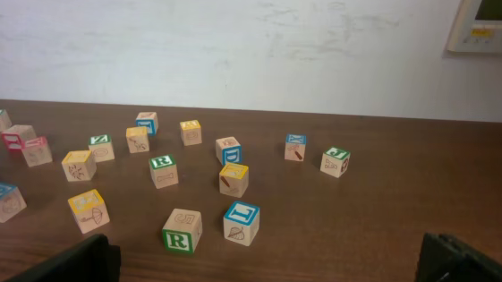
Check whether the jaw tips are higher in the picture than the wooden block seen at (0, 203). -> no
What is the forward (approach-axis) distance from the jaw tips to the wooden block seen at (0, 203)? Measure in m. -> approx. 0.192 metres
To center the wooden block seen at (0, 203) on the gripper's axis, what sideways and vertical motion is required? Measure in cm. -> 28.4 centimetres to the left / 12.1 centimetres down
